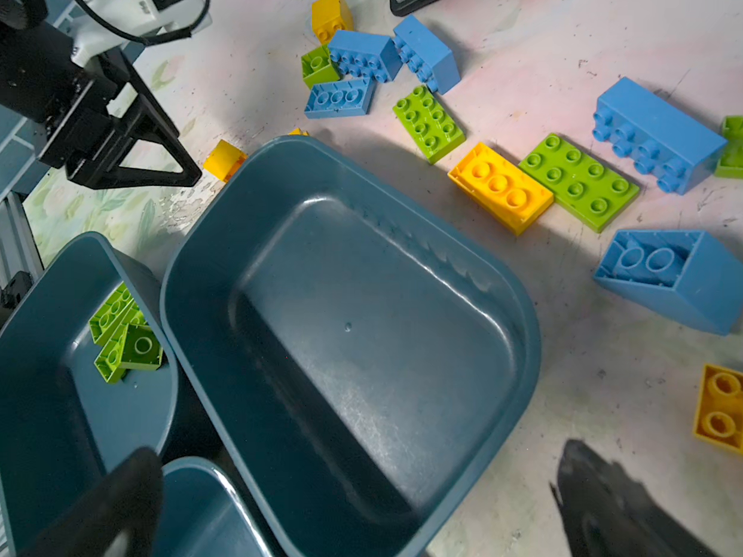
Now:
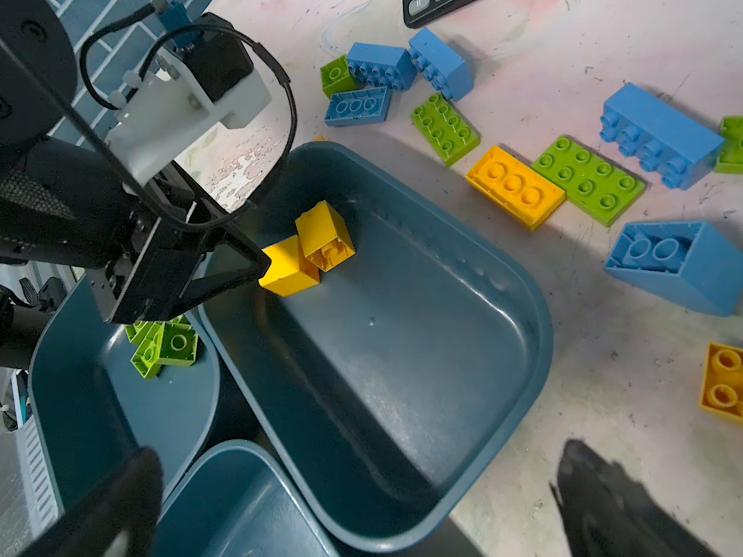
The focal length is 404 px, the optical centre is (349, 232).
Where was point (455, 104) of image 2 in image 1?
[440, 97]
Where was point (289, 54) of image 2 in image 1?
[272, 42]
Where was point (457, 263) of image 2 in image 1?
[437, 268]
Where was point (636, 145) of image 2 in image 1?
[631, 145]
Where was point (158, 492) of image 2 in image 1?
on the gripper
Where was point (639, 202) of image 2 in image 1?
[632, 207]
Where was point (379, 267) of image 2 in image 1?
[357, 268]
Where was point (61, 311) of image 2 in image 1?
[24, 304]
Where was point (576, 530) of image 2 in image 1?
on the gripper
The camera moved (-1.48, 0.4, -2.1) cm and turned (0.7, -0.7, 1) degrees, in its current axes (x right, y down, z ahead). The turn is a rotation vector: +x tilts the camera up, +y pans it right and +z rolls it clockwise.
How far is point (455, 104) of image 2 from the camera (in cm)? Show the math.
Match in image 1: (440, 97)
Lens distortion: small, but non-square pixels can throw off triangulation
Depth by eye ~ 35.7 cm
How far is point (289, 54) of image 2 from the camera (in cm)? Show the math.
Match in image 1: (272, 42)
Lens distortion: small, but non-square pixels can throw off triangulation
Depth by eye ~ 50.9 cm
